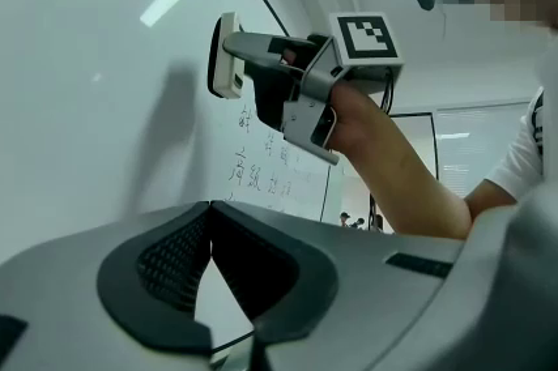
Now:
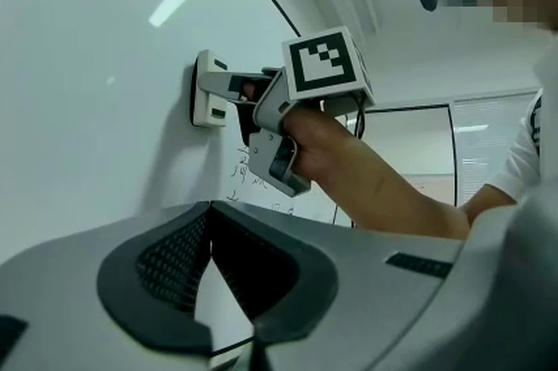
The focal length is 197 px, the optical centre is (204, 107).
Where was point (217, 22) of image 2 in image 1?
hidden
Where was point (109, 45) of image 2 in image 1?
[116, 47]
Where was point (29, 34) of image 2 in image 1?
[35, 32]
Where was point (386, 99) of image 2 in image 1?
hidden
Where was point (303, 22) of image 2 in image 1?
[294, 27]
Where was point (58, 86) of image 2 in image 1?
[64, 88]
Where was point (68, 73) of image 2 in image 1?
[75, 75]
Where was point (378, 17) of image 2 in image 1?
hidden
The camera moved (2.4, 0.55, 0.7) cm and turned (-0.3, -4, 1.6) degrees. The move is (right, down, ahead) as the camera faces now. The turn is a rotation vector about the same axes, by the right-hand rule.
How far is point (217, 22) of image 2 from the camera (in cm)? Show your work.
Same point in image 1: hidden, so can't triangulate
Estimated depth ≈ 34.9 cm
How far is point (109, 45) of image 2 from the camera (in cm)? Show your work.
Same point in image 1: (116, 47)
Lens distortion: too large to triangulate
Estimated depth ≈ 22.5 cm
